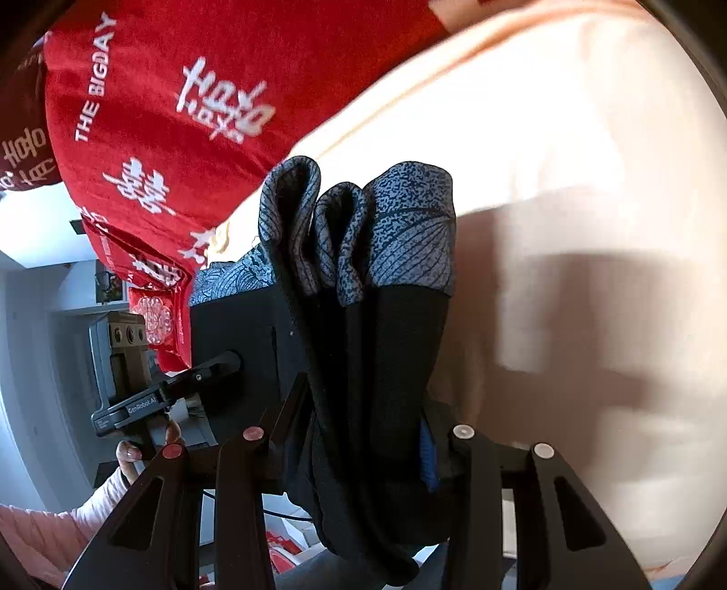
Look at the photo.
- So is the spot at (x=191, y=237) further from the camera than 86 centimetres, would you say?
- no
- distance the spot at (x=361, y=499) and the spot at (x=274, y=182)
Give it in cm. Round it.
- approx 12 centimetres
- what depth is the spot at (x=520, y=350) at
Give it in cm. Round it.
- Maybe 14 centimetres.
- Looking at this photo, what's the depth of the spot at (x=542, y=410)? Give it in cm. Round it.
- The camera is 13 centimetres from the spot at (x=542, y=410).
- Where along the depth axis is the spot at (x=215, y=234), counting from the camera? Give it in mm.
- About 617 millimetres from the camera.
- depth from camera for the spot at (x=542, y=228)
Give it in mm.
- I'd estimate 134 millimetres.
